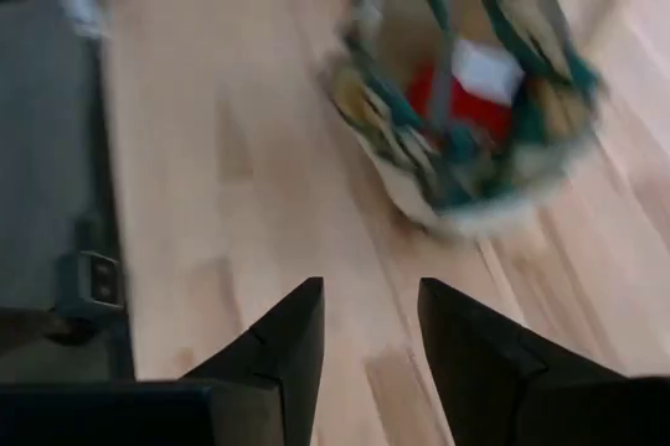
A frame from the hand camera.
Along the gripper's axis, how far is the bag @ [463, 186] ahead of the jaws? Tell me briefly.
About 13.3 centimeters along the axis.
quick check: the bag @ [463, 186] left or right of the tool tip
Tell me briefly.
Right, no doubt.
